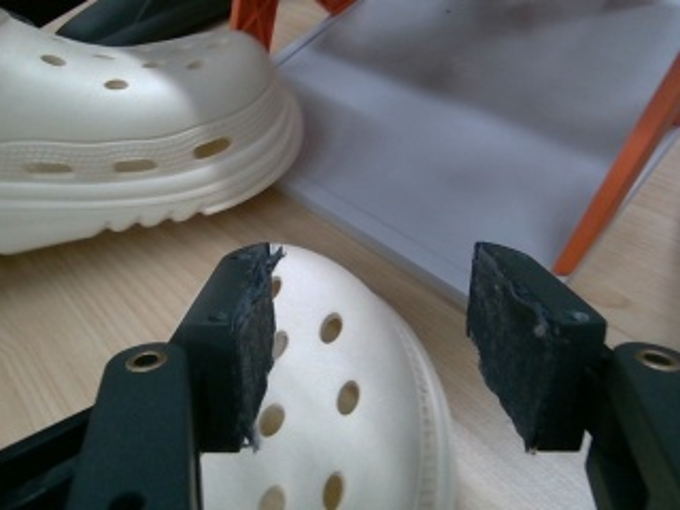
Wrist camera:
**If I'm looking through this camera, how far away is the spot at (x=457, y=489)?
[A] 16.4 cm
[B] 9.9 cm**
[A]

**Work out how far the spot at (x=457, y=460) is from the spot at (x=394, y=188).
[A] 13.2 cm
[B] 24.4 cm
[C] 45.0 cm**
[A]

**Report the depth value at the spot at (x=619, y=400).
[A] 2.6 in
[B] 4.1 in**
[A]

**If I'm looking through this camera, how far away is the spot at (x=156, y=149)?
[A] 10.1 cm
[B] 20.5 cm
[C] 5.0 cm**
[B]

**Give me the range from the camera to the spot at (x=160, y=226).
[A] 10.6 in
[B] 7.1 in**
[A]

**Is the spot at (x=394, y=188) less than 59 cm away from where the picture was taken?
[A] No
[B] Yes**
[B]

